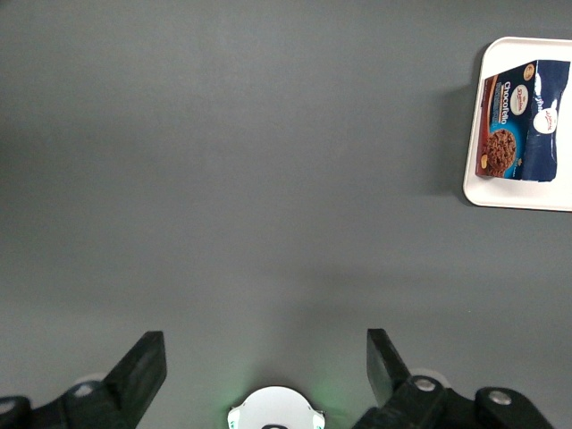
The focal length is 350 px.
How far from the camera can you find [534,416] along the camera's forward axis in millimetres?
89

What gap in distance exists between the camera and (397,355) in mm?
122

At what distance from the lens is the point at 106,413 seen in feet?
0.29

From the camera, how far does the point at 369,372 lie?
0.472ft

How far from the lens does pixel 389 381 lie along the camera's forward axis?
11.6 cm

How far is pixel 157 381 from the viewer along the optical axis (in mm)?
141

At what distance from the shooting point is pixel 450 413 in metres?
0.10

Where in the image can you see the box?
[524,121]

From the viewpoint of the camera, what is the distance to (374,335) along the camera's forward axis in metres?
0.14
